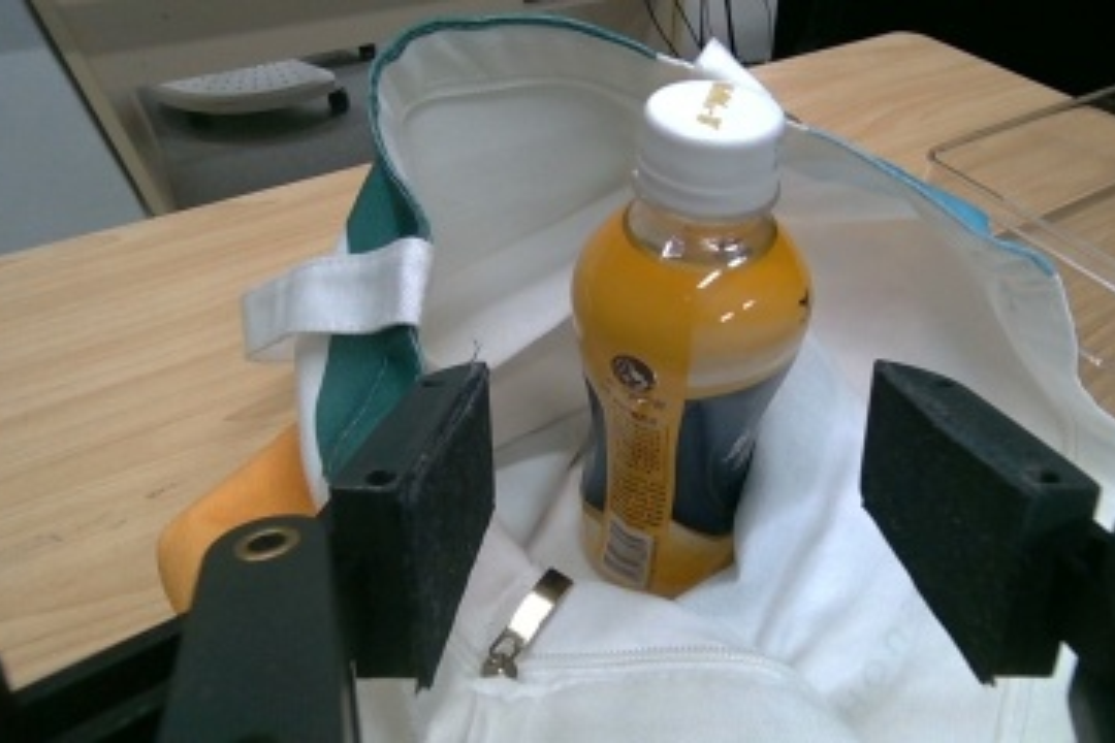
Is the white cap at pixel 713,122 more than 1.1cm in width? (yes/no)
Yes.

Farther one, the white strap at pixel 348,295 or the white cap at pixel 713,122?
the white strap

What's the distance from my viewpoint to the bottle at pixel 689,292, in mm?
The bottle at pixel 689,292 sits about 147mm away.

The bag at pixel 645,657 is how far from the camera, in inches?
Its depth is about 6.7in.

